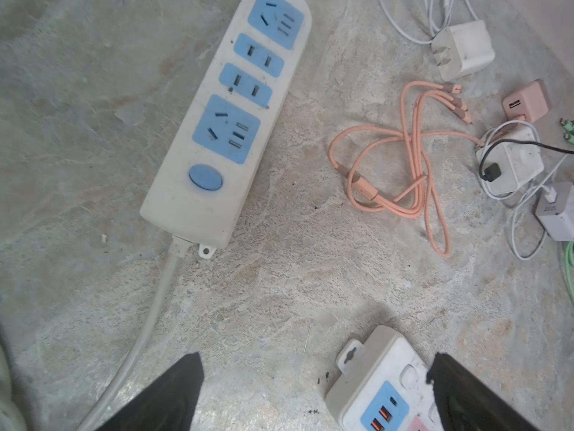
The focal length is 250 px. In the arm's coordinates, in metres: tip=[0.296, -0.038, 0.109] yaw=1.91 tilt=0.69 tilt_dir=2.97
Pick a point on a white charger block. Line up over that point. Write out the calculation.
White charger block: at (462, 46)
Going straight down, the gripper lands at: (264, 311)
Error right in the picture ≈ 0.196 m
Error up in the picture ≈ 0.242 m
Picture right, in the arm's axes = (cos(yaw), sin(yaw)) = (cos(1.91), sin(1.91)) = (-0.333, 0.943)
Picture up, in the arm's axes = (-sin(yaw), cos(yaw)) = (-0.943, -0.333)
Move = error right × picture right + error up × picture up = 0.196 × (-0.333, 0.943) + 0.242 × (-0.943, -0.333) = (-0.293, 0.104) m
New position = tip + move = (0.296, -0.038) + (-0.293, 0.104) = (0.003, 0.066) m
Distance to move = √((-0.293)² + 0.104²) = 0.311 m
Lined up before moving (within 0.02 m)? 0.311 ≥ 0.02, so no
